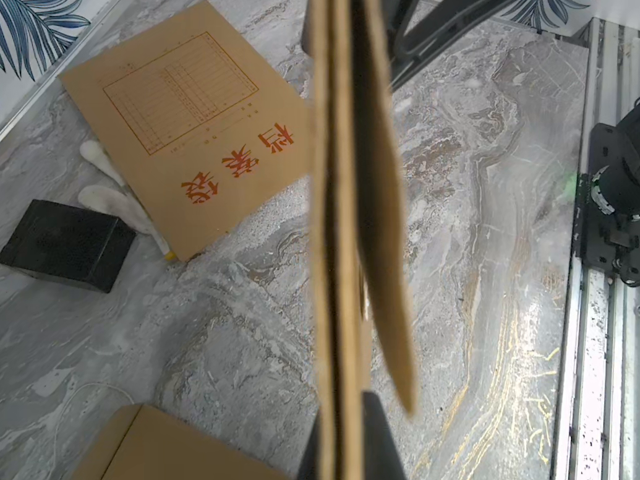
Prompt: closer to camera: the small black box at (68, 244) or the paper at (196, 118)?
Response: The small black box.

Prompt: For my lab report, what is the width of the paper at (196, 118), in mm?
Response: 235 mm.

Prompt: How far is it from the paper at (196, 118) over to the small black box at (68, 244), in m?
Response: 0.202 m.

